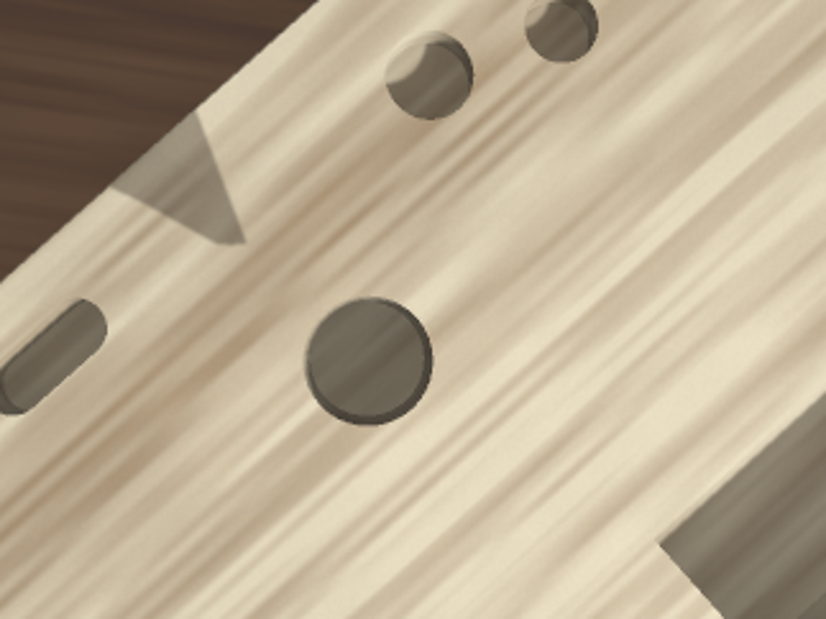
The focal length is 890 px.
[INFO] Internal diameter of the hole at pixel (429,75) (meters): 0.02
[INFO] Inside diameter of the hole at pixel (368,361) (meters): 0.03
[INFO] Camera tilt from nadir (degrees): 4
